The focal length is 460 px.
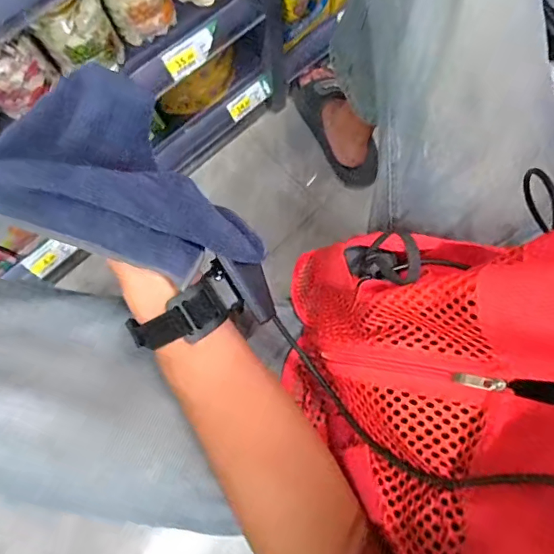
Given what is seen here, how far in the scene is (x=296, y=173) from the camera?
88.6 cm

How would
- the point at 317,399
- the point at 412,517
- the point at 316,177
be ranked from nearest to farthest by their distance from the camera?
1. the point at 412,517
2. the point at 317,399
3. the point at 316,177

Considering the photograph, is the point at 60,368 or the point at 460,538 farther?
the point at 60,368

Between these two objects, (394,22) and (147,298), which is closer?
(147,298)

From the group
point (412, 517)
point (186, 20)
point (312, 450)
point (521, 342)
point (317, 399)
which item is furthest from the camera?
point (186, 20)

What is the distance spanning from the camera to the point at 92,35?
52.4 cm

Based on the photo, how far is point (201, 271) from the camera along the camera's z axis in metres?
0.355

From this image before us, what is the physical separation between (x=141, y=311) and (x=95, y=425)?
84 mm

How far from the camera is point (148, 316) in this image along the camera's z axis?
33.1 centimetres

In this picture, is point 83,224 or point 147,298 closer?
point 83,224

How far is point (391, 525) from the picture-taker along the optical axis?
32.2 cm

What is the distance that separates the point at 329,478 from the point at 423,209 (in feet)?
0.846

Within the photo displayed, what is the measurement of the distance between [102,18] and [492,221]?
49.5cm

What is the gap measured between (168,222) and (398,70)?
0.907ft

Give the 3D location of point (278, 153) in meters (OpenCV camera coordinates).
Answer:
(0.003, -0.243, 0.889)

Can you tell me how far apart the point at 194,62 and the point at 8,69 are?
0.226 m

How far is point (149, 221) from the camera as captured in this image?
1.029 feet

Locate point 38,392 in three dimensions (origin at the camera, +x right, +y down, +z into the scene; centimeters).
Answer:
(-15.8, 7.6, 31.8)

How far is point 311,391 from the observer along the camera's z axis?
409 mm

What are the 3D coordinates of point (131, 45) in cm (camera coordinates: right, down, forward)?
(-19.0, -30.3, 58.7)

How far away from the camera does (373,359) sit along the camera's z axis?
1.126 ft

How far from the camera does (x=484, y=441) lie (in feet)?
0.954

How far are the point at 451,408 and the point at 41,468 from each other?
27.4 cm
